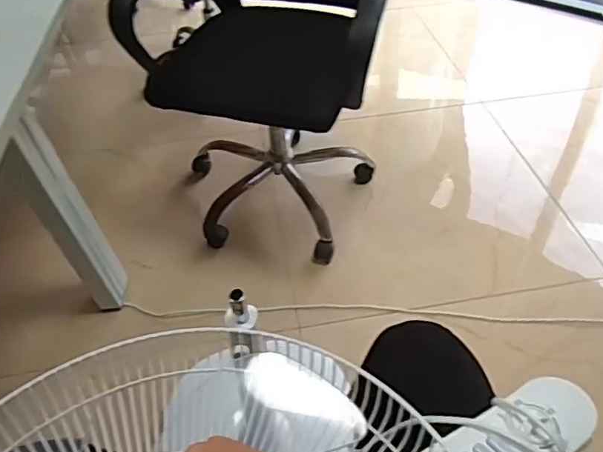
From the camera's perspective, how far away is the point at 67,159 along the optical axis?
1.875 metres

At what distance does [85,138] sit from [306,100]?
42.49 inches

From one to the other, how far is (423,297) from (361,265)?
0.187 meters

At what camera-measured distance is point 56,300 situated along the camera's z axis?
1.480 metres

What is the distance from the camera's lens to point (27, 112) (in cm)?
110.5

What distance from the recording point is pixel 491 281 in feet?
4.972

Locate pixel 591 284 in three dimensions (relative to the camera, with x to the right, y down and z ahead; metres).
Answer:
(0.768, 0.152, 1.521)

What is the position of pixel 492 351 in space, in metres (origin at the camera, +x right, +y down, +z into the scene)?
(0.441, 0.285, 1.337)

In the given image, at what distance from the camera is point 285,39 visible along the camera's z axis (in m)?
1.248

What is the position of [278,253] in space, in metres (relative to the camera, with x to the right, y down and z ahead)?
(-0.064, 0.072, 1.588)

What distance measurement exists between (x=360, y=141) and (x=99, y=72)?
1.149m

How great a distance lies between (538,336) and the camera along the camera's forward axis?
1.388 meters

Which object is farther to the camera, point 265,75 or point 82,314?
point 82,314

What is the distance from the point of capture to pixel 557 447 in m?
0.538

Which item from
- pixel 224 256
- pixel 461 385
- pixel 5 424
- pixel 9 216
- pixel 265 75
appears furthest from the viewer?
pixel 224 256

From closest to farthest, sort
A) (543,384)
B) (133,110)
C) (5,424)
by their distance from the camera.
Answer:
(5,424) < (543,384) < (133,110)

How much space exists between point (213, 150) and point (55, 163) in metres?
0.644

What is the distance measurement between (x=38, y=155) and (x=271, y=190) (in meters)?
0.686

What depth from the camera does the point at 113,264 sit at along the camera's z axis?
1469 millimetres

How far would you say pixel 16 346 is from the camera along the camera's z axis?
1456 millimetres

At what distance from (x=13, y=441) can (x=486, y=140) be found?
1.776m

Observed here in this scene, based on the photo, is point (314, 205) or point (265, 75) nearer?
point (265, 75)

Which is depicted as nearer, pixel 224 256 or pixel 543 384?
pixel 543 384
